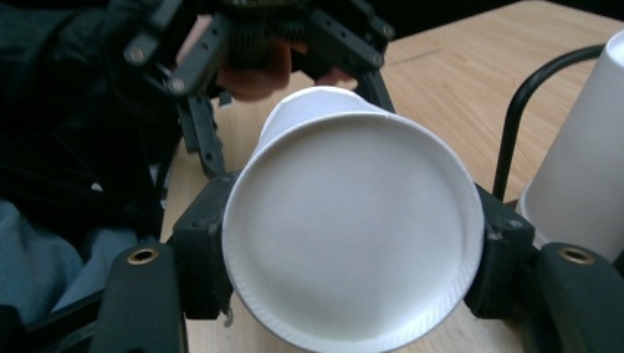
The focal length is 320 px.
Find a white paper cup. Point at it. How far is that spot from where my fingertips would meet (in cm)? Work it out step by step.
Where the fingertips would meet: pixel (336, 195), depth ≈ 11.2 cm
White paper cup: pixel (353, 219), depth ≈ 6.8 cm
Ahead = object depth − fingertip depth = 6.8 − 11.2 = -4.4 cm
Right of the fingertips ≈ 0.0 cm
Down from the fingertips ≈ 0.3 cm
Straight-line distance = √(ahead² + right² + down²) = √((-4.4)² + 0.0² + 0.3²) = 4.4 cm
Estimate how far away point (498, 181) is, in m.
0.18
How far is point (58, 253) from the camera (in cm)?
25.3
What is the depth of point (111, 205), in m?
0.33
